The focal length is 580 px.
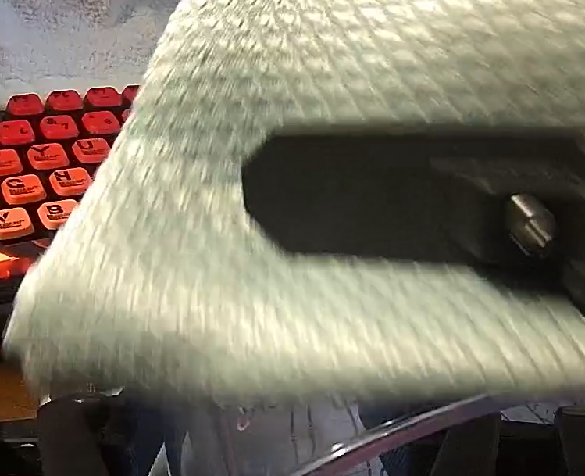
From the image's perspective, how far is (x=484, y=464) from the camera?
0.08 m

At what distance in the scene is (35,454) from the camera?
8.7 cm

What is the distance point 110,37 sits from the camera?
348 mm

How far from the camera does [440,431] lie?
88 millimetres

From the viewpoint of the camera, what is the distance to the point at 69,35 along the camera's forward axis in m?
0.33

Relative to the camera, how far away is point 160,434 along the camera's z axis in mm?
108

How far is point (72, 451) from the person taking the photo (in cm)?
8.0
